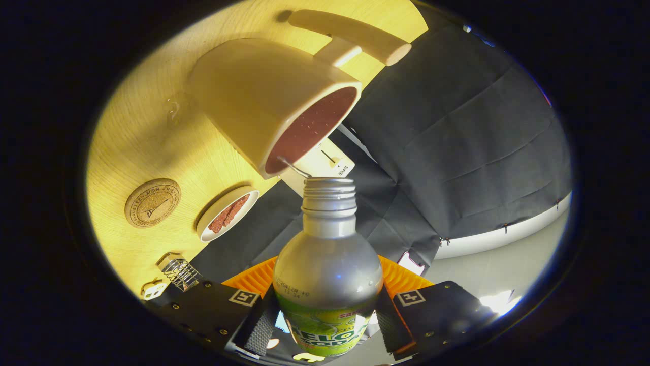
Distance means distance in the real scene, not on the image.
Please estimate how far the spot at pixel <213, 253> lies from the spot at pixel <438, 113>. 116.3 cm
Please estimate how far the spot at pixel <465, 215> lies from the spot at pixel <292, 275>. 119.7 cm
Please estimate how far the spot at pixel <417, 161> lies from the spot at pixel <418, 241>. 61.8 cm
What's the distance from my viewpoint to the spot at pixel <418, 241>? 97.2 cm
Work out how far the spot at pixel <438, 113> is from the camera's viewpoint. 55.0 cm
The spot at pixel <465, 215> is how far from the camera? 81.6 cm
